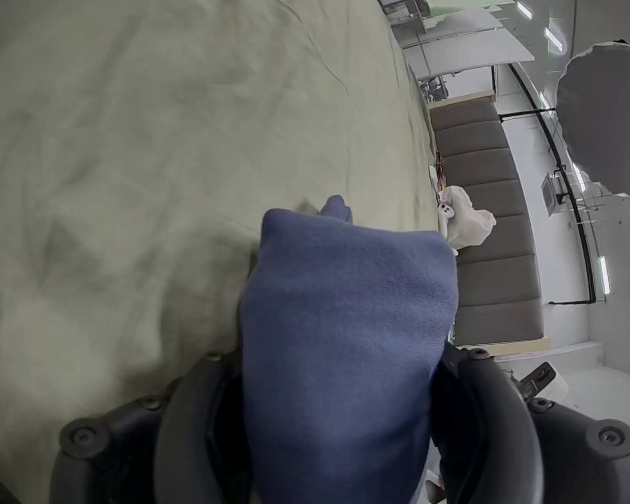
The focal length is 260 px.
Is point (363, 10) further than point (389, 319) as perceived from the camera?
Yes

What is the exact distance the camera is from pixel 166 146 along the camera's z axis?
78 millimetres

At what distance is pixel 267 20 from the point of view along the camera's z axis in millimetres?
124

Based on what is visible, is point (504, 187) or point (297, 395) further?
point (504, 187)

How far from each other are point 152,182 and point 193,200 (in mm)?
18

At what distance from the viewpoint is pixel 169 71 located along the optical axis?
0.243ft

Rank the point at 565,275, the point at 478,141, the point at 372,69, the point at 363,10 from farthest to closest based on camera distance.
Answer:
1. the point at 565,275
2. the point at 478,141
3. the point at 363,10
4. the point at 372,69

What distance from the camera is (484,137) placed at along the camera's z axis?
0.865 m

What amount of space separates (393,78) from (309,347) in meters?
0.640

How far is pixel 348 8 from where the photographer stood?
11.32 inches

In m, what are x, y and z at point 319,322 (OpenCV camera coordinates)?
(0.001, 0.020, 0.072)

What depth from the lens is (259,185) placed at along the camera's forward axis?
12.0 cm

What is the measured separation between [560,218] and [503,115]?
5.396m

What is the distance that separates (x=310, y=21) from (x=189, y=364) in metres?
0.274

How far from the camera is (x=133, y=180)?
0.222 feet

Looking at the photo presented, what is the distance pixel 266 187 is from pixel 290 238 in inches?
1.94

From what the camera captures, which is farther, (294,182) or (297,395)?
(294,182)

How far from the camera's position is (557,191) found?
13.734 ft

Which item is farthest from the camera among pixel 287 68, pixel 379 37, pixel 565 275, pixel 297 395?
pixel 565 275

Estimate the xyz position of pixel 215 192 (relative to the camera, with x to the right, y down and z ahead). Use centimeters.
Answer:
(-4.1, -2.3, 9.7)

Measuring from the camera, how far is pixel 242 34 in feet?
0.349

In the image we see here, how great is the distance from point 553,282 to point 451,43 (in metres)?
5.346

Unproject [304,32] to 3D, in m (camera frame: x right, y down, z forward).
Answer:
(-0.016, -0.185, 0.164)
